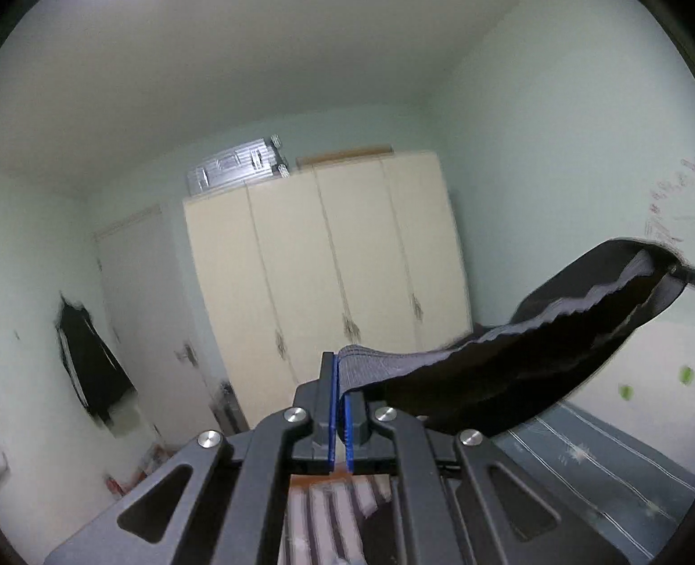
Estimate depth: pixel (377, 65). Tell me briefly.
Around 1.52 m.
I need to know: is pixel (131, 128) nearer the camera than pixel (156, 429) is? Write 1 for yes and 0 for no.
1
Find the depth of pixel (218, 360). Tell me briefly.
Maybe 2.08 m.
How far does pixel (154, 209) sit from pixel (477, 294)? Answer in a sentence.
They're about 2.93 m apart.
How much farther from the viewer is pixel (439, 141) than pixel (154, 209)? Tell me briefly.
Close to 0.32 m.
